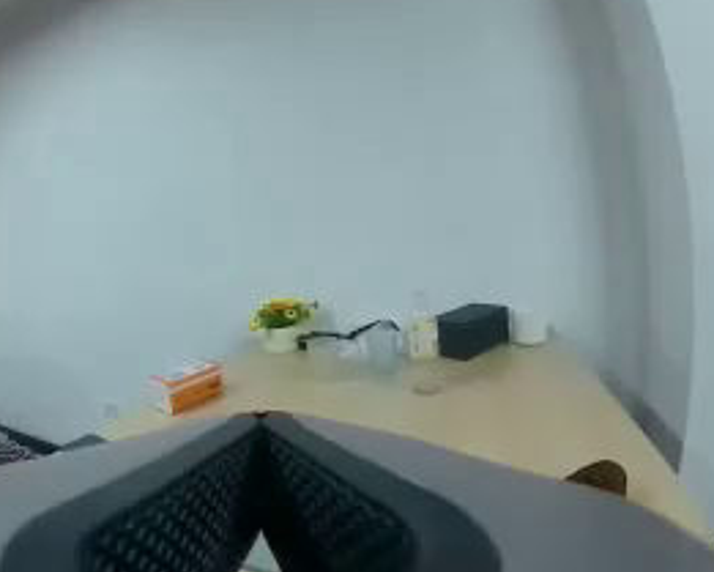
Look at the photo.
[request] camera to point column 367, row 88 distance pls
In cm, please. No need to be exact. Spell it out.
[reply] One hundred twenty-four centimetres.
[request] How far is point column 149, row 4 to point column 403, row 316? In cm, please. No need to be exact. Spell it out.
[reply] One hundred fifty-six centimetres.
[request] For my depth test, please say which of point column 75, row 313 and point column 222, row 53 is the farther object.
[reply] Point column 75, row 313.
[request] Say the depth of point column 119, row 15. In cm, please. No need to be exact. Spell it out.
[reply] One hundred thirty centimetres.
[request] Estimate the true distance between point column 222, row 53 and point column 75, row 313. In cm, please. No need to be exact. Spell it out.
[reply] One hundred thirty-two centimetres.
[request] Estimate how far from the lens point column 403, row 316 is. In cm, please. No need to be exact. Spell it out.
[reply] One hundred thirty-four centimetres.
